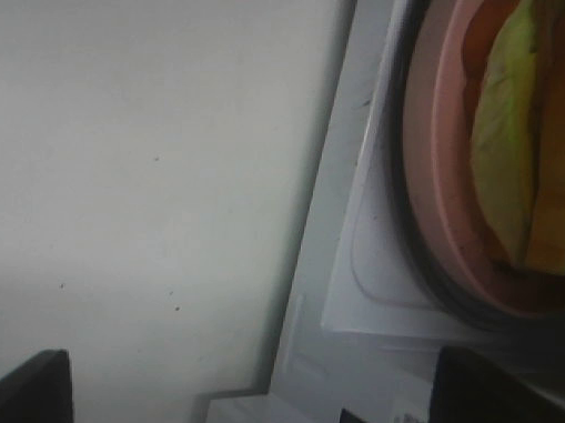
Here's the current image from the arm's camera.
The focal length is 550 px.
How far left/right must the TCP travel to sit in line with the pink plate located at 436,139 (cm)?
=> 8 centimetres right
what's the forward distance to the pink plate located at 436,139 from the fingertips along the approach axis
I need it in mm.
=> 135 millimetres
